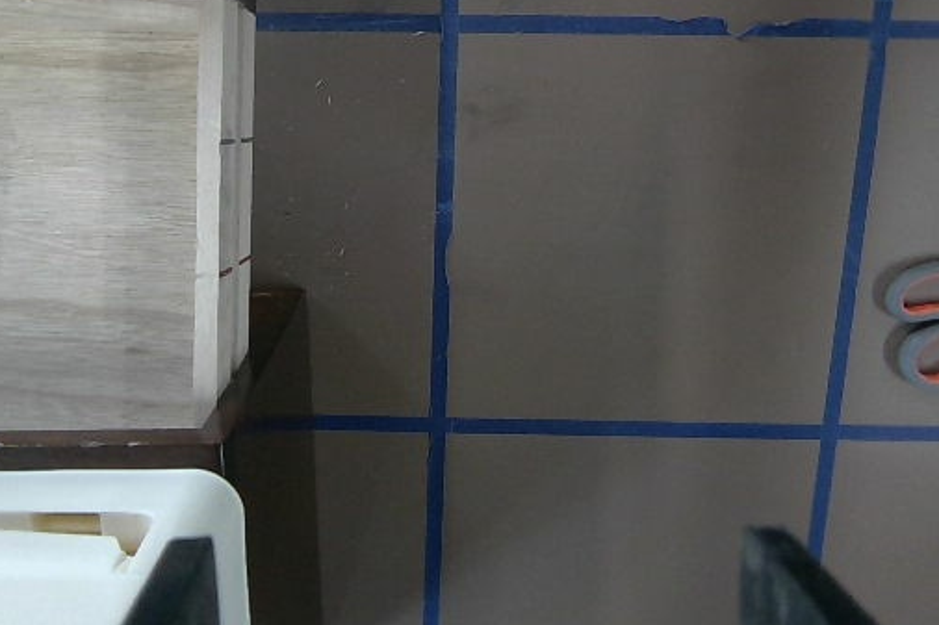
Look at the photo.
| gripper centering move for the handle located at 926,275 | Right: 0.286 m and up: 0.003 m |
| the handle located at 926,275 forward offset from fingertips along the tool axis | 0.343 m |
